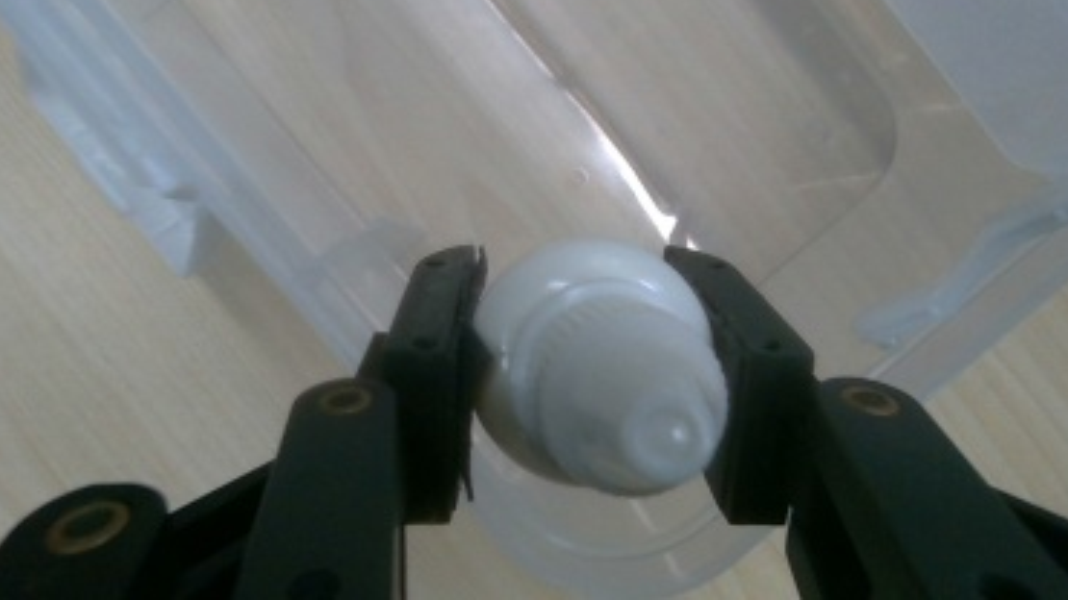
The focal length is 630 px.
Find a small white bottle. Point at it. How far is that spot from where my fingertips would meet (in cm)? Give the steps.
Where the fingertips would meet: pixel (559, 290), depth ≈ 11.2 cm
Small white bottle: pixel (601, 399), depth ≈ 6.8 cm
Forward = object depth − fingertip depth = 6.8 − 11.2 = -4.4 cm
Right of the fingertips ≈ 0.1 cm
Down from the fingertips ≈ 0.9 cm
Straight-line distance = √(forward² + right² + down²) = √((-4.4)² + 0.1² + 0.9²) = 4.5 cm
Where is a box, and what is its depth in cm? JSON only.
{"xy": [798, 90], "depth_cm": 22.4}
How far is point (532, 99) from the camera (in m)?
0.222
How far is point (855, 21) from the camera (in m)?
0.223
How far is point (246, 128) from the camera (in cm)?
22.1
